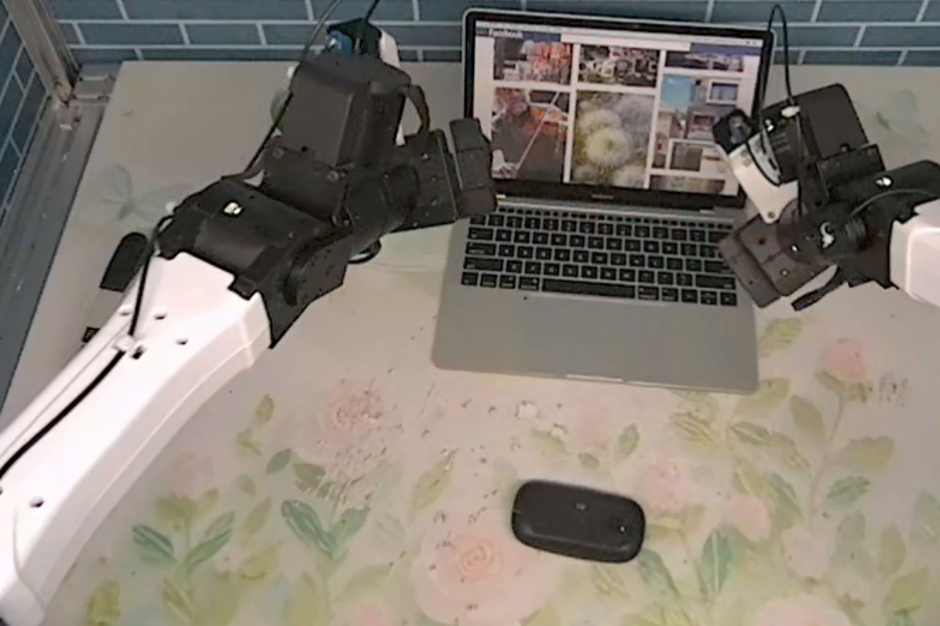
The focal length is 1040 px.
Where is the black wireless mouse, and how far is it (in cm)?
(552, 516), 87.2 cm
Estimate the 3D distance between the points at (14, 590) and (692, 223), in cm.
77.5
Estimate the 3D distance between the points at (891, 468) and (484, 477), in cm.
36.1
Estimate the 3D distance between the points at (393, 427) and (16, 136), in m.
0.58
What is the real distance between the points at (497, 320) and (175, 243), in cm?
51.8
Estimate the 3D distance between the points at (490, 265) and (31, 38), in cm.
61.3
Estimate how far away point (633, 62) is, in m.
1.02
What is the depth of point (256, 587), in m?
0.86
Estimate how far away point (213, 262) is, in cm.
52.9
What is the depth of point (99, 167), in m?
1.15
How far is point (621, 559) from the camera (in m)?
0.86
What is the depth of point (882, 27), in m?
1.22
